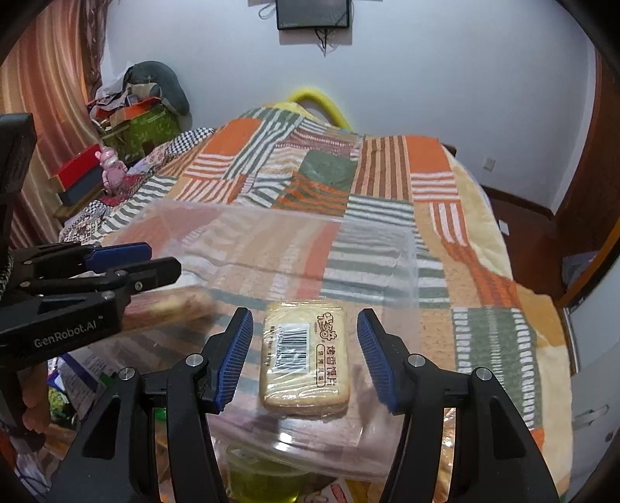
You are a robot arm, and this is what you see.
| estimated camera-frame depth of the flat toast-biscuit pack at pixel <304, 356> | 13.6 centimeters. |
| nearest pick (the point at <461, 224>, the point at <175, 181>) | The point at <461, 224>. |
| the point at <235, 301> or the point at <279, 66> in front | The point at <235, 301>. |
